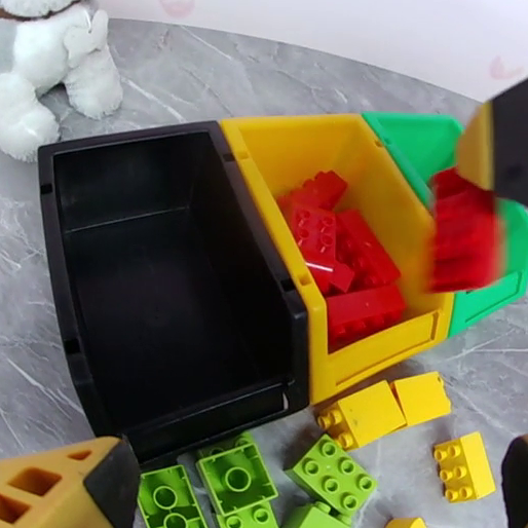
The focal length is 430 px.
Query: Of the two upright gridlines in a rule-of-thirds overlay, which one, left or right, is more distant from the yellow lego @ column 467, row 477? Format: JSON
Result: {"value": "left"}
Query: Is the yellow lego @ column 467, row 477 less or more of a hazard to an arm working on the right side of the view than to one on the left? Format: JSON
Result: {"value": "more"}
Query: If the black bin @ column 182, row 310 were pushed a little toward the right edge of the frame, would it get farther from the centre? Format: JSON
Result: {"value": "no"}
